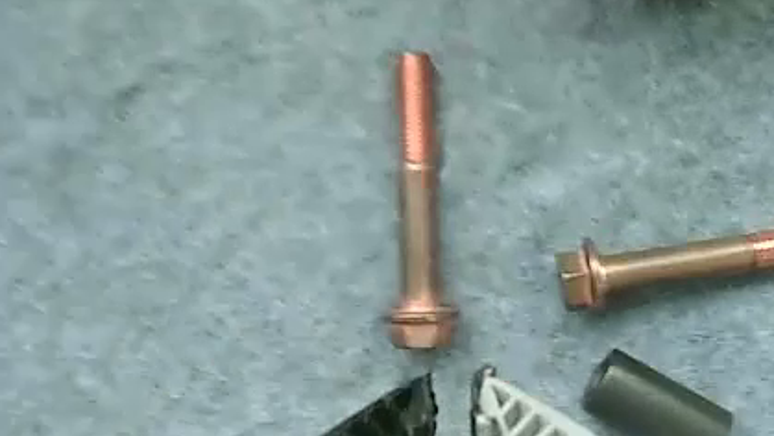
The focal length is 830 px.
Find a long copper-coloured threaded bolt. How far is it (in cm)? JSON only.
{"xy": [588, 276], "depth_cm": 19.9}
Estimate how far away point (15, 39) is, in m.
0.219
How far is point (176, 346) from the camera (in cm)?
22.4
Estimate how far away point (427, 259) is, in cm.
20.7
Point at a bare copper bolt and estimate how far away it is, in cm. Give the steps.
Location: (420, 318)
Edges: (423, 52), (423, 348)
Size in pixels = 348 - 52 = 296 px
Physical size: about 7.2 cm
Distance from the camera = focal length * physical size / size in pixels = 830 * 7.2 / 296 = 20.2 cm
